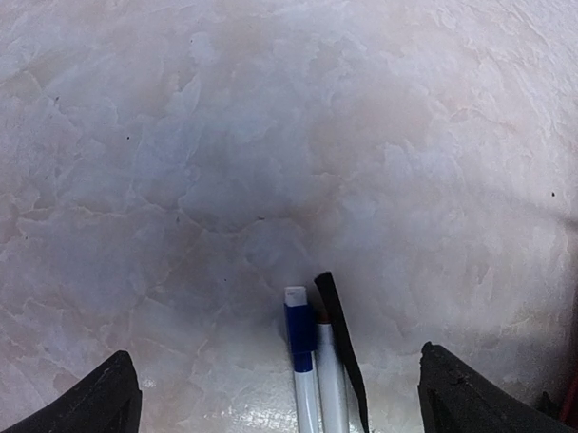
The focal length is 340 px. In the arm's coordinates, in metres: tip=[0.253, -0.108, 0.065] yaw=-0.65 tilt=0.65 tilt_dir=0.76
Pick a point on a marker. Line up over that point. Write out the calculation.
Marker: pixel (299, 314)
Where the gripper would land: (262, 334)
Offset right in the image ≈ 0.016 m
Offset up in the image ≈ 0.011 m
Image right, in the arm's axes = (cos(yaw), sin(yaw)) = (cos(-0.65), sin(-0.65)) = (0.796, -0.605)
Image up, in the arm's axes = (-sin(yaw), cos(yaw)) = (0.605, 0.796)
Move = offset right × image right + offset up × image up = 0.016 × (0.796, -0.605) + 0.011 × (0.605, 0.796) = (0.019, -0.001) m
Target = tip + move = (0.253, -0.108) + (0.019, -0.001) = (0.272, -0.109) m
Length of the move = √(0.019² + (-0.001)²) = 0.019 m
Lined up already (within 0.02 m)? 0.019 < 0.02, so yes
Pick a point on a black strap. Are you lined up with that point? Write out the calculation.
Black strap: pixel (325, 283)
Where the gripper would land: (262, 334)
Offset right in the image ≈ 0.032 m
Offset up in the image ≈ 0.024 m
Image right, in the arm's axes = (cos(yaw), sin(yaw)) = (cos(-0.65), sin(-0.65)) = (0.796, -0.605)
Image up, in the arm's axes = (-sin(yaw), cos(yaw)) = (0.605, 0.796)
Move = offset right × image right + offset up × image up = 0.032 × (0.796, -0.605) + 0.024 × (0.605, 0.796) = (0.040, 0.000) m
Target = tip + move = (0.253, -0.108) + (0.040, 0.000) = (0.293, -0.108) m
Length of the move = √(0.040² + 0.000²) = 0.040 m
Lined up (within 0.02 m)? 0.040 ≥ 0.02, so no
